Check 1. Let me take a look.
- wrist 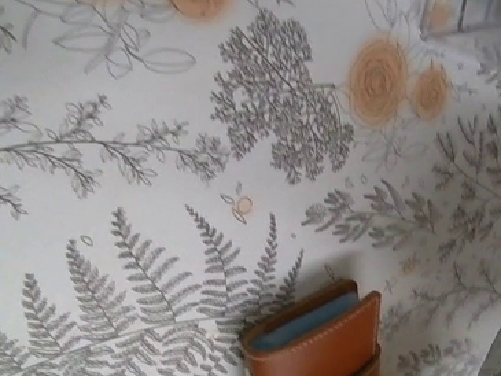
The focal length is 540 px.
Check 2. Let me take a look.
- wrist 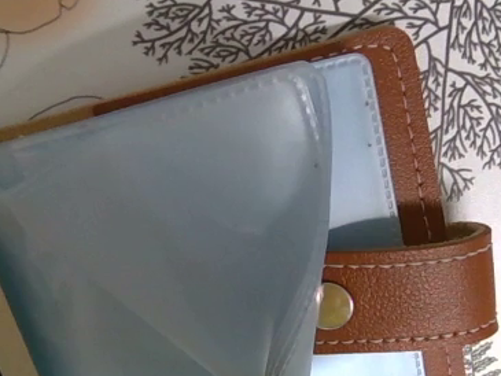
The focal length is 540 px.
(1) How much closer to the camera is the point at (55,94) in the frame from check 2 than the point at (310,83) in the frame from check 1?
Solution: 138 mm
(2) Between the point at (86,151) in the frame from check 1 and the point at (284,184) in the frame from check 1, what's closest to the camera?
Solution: the point at (86,151) in the frame from check 1
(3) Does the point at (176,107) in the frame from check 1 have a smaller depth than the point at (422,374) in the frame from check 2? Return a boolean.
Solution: false
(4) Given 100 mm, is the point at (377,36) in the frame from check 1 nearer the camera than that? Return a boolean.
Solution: false
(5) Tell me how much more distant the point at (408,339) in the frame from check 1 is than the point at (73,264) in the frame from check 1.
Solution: roughly 136 mm
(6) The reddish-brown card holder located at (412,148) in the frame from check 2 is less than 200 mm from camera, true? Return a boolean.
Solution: true
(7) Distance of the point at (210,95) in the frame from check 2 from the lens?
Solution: roughly 96 mm
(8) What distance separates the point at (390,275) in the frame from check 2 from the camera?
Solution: roughly 98 mm
